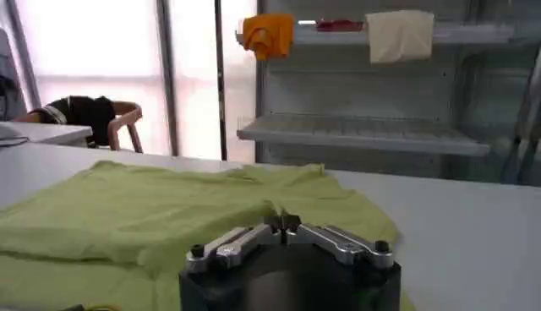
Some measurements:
**Question:** Say whether point (469, 68) is located less than 740 millimetres from the camera that shot this.
**Answer:** no

**Question:** camera-to-point (404, 173) minus camera-to-point (407, 254) (mm)?
**Answer:** Point (404, 173) sits 1060 millimetres further back.

**Question:** How far apart are point (407, 254) and point (404, 173) in real space, point to point (mm)?
**Answer:** It comes to 1170 millimetres.

**Question:** Please estimate how far point (499, 123) lies from point (527, 204). Measure in mm.
**Answer:** Around 720 millimetres.

**Question:** At what distance from the camera does point (284, 102) appear (mm)?
**Answer:** About 1428 millimetres from the camera.

**Question:** Is point (527, 204) less than 600 millimetres from the camera?
**Answer:** yes

**Question:** Assess if point (316, 160) is at a larger distance from the camera than point (499, 123).
**Answer:** yes

**Question:** What distance separates point (284, 102) from point (469, 68) (mm)?
**Answer:** I get 821 millimetres.

